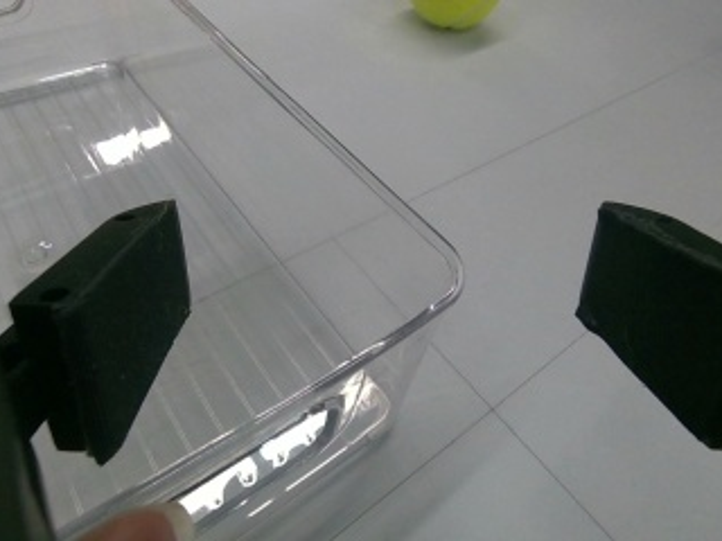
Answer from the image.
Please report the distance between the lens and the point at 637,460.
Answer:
6.2 inches
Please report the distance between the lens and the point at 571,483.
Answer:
5.9 inches
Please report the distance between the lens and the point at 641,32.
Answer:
14.7 inches
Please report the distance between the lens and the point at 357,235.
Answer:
8.0 inches
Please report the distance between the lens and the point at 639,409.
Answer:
6.6 inches
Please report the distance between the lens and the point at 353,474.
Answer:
5.6 inches
